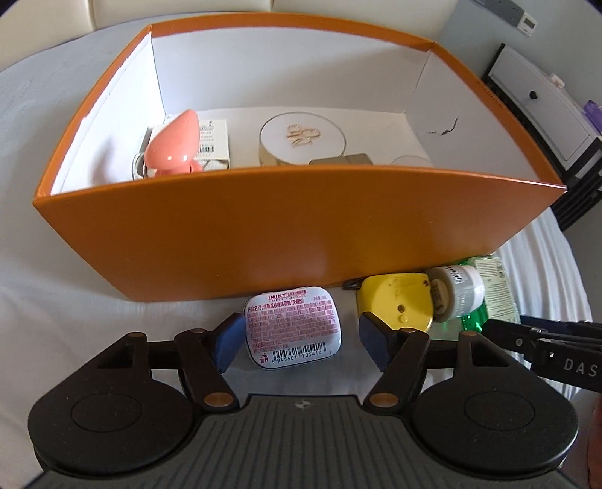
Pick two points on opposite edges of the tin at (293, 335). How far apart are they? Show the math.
Real size ≈ 3.7 cm
Endpoints: (286, 290), (298, 364)
Size in pixels = √((298 − 286)² + (364 − 290)²) = 75 px
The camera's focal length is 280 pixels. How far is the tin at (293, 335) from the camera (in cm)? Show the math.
Depth = focal length × real size ÷ size in pixels = 280 × 3.7 ÷ 75 = 13.8 cm
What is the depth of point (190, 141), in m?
0.104
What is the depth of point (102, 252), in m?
0.097
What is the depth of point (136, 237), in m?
0.094
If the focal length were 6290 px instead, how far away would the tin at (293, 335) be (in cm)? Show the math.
Depth = focal length × real size ÷ size in pixels = 6290 × 3.7 ÷ 75 = 310.3 cm
